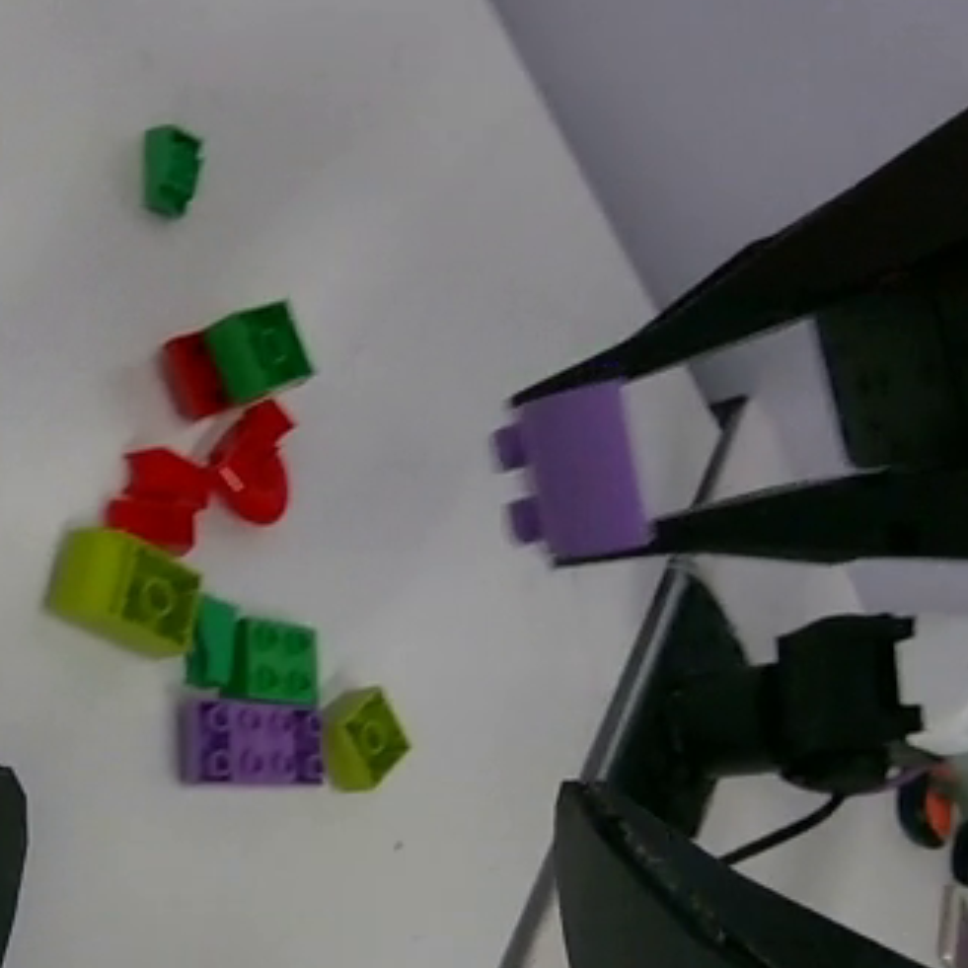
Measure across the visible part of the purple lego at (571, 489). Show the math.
Actual size: about 3.5 cm
Edges: (554, 395), (584, 558)
Size in pixels = sqrt((584 - 554)^2 + (558 - 395)^2) = 166 px
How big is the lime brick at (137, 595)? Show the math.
Actual size: about 5.2 cm
Edges: (58, 560), (193, 621)
Size in pixels = sqrt((193 - 58)^2 + (621 - 560)^2) = 148 px
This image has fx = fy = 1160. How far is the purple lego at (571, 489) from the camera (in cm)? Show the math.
Depth = focal length * actual size / size in pixels = 1160 * 3.5 / 166 = 24.5 cm
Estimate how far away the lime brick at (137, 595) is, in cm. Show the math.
Depth = focal length * actual size / size in pixels = 1160 * 5.2 / 148 = 40.8 cm
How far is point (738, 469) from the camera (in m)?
0.804
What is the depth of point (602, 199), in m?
0.771
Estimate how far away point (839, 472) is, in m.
0.838
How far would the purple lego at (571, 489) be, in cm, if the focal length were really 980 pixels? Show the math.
Depth = focal length * actual size / size in pixels = 980 * 3.5 / 166 = 20.7 cm
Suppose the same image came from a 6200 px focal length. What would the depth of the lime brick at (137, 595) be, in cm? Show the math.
Depth = focal length * actual size / size in pixels = 6200 * 5.2 / 148 = 217.8 cm
